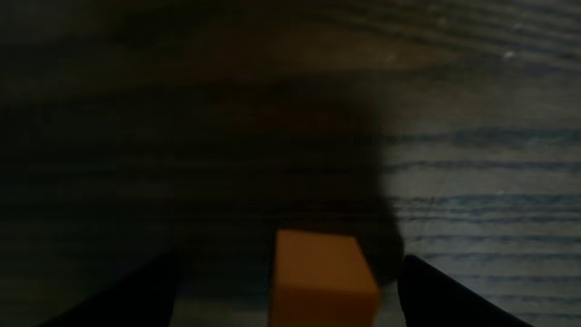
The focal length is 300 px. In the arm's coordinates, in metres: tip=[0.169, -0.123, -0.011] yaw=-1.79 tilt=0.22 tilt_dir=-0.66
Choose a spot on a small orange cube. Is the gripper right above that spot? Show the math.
Small orange cube: pixel (323, 282)
Where the gripper would land: (284, 268)
Error right in the picture ≈ 0.008 m
Error up in the picture ≈ 0.015 m (measured in the arm's xy plane; from this camera angle, the point appears below the landing spot)
Picture right, in the arm's axes = (cos(yaw), sin(yaw)) = (cos(-1.79), sin(-1.79)) = (-0.217, -0.976)
Picture up, in the arm's axes = (-sin(yaw), cos(yaw)) = (0.976, -0.217)
Move = error right × picture right + error up × picture up = 0.008 × (-0.217, -0.976) + 0.015 × (0.976, -0.217) = (0.013, -0.011) m
Goal = tip + move = (0.169, -0.123) + (0.013, -0.011) = (0.182, -0.134) m
Length of the move = √(0.013² + (-0.011)²) = 0.017 m
Lined up (within 0.02 m)? 0.017 < 0.02, so yes
